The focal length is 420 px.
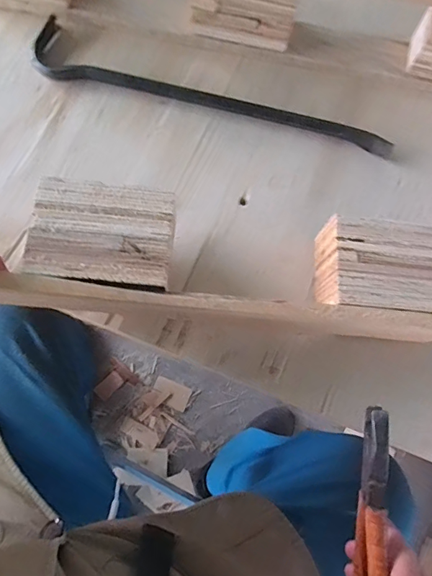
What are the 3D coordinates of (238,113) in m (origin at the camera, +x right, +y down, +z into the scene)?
(0.027, -0.211, 0.511)

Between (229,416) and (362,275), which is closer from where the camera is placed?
(362,275)

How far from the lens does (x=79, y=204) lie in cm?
36.9

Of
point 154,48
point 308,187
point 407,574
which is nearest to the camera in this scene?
point 407,574

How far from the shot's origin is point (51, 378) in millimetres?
543

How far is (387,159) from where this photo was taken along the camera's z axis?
1.625 feet

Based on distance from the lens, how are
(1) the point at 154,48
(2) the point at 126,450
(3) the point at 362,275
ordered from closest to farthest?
1. (3) the point at 362,275
2. (1) the point at 154,48
3. (2) the point at 126,450

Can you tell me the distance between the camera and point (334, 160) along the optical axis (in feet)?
1.63

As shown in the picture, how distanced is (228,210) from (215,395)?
26.21 inches

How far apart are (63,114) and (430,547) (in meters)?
1.09

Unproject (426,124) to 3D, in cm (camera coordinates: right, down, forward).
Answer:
(25.6, -19.8, 51.3)

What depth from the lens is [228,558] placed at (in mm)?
428

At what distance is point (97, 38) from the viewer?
1.776 feet

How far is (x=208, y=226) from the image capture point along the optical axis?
465 mm

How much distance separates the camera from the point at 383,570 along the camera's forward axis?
1.032 ft

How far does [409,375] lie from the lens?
16.87 inches

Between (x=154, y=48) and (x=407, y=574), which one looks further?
(x=154, y=48)

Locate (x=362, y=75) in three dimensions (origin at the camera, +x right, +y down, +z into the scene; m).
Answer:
(0.184, -0.268, 0.533)

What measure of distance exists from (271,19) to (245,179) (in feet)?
0.62

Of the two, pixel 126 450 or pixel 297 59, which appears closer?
pixel 297 59

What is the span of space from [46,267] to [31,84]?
0.30 m

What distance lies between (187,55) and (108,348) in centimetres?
72.1

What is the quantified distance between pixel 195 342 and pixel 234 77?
33.9cm
